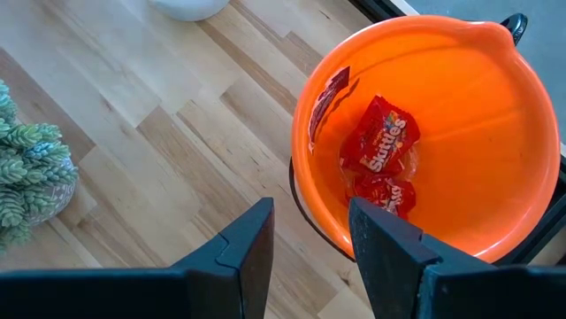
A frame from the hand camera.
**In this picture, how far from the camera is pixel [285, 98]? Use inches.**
Estimated at 12.7 in.

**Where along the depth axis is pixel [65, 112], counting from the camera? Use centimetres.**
I'd estimate 32.6 cm.

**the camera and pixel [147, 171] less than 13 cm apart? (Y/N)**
N.

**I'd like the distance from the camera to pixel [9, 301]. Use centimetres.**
It's about 3.5 cm away.

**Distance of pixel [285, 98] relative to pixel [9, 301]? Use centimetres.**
Best guess: 30.0 cm.

